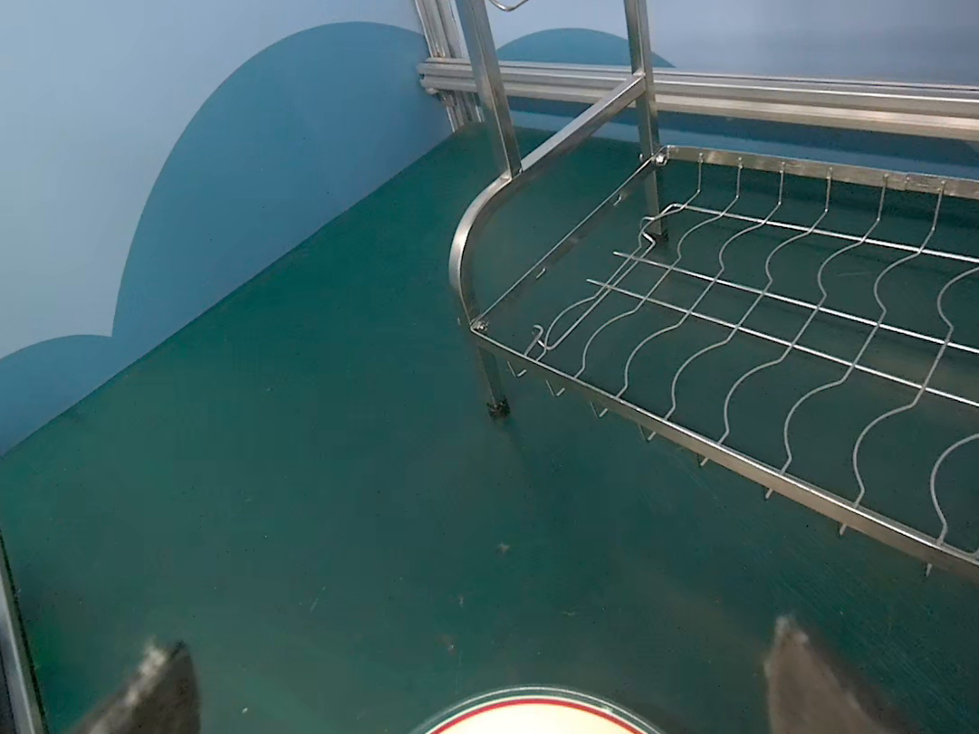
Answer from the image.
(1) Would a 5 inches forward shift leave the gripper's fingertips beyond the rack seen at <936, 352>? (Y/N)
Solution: N.
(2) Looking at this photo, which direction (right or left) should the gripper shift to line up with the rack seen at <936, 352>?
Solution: Right.
